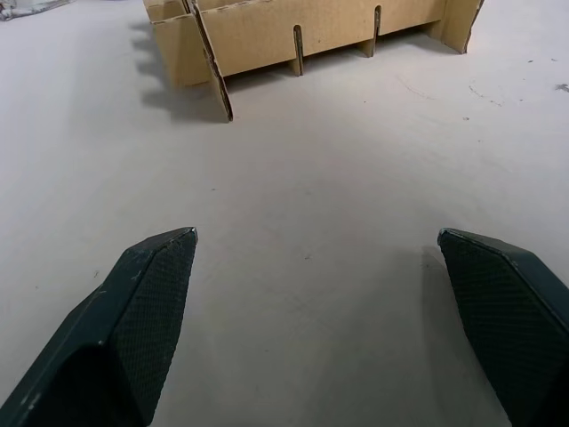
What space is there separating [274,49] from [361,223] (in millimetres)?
111

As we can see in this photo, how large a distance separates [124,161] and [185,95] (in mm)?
59

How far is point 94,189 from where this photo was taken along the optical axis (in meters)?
0.141

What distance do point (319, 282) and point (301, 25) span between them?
0.137 metres

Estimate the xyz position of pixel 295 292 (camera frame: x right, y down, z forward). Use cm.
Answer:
(0.3, 2.2, 10.1)

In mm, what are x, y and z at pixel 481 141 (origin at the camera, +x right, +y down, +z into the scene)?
(80, -30, 141)

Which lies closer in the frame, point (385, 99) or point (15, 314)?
point (15, 314)

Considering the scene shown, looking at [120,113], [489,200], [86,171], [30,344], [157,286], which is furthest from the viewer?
[120,113]

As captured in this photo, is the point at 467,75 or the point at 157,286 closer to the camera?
the point at 157,286

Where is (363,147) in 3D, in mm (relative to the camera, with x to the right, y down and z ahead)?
(33, -28, 145)

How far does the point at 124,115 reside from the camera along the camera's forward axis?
18.3 cm

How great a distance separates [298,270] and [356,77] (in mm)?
130

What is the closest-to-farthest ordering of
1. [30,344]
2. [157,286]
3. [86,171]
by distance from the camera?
[157,286] < [30,344] < [86,171]

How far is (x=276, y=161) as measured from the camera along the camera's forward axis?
0.472 ft

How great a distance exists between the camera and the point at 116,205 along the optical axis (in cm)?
13.4

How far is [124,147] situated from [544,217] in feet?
0.553

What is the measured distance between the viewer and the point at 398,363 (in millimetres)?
84

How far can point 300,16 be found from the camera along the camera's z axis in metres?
0.173

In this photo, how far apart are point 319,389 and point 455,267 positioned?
46mm

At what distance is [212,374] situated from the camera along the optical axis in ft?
0.281

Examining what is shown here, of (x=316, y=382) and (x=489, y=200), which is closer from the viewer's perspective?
(x=316, y=382)

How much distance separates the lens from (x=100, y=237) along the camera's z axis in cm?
12.2

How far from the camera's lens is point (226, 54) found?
0.556 ft
